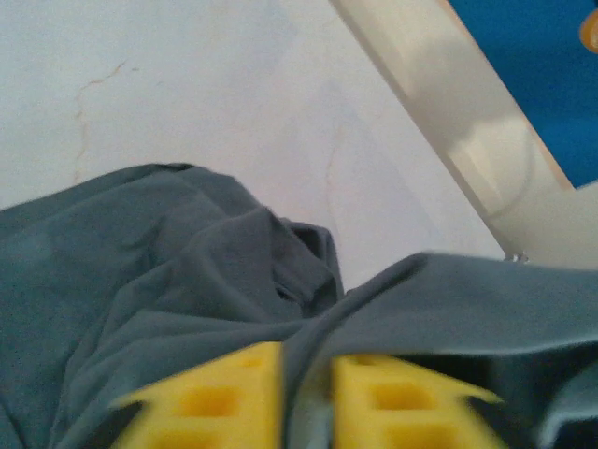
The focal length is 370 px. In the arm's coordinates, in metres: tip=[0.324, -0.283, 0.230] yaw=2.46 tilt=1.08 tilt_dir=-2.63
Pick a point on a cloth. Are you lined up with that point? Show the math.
Cloth: at (146, 271)
Going straight down, the gripper lands at: (305, 360)
Offset right in the picture ≈ -0.011 m
Offset up in the picture ≈ 0.086 m
Picture right, in the arm's axes = (cos(yaw), sin(yaw)) = (cos(2.46), sin(2.46)) = (-0.777, 0.630)
Picture up, in the arm's axes = (-sin(yaw), cos(yaw)) = (-0.630, -0.777)
Move = offset right × picture right + offset up × picture up = -0.011 × (-0.777, 0.630) + 0.086 × (-0.630, -0.777) = (-0.046, -0.074) m
Target = tip + move = (0.324, -0.283) + (-0.046, -0.074) = (0.278, -0.357) m
Distance to move = √((-0.046)² + (-0.074)²) = 0.087 m
Lined up (within 0.02 m)? 0.087 ≥ 0.02, so no
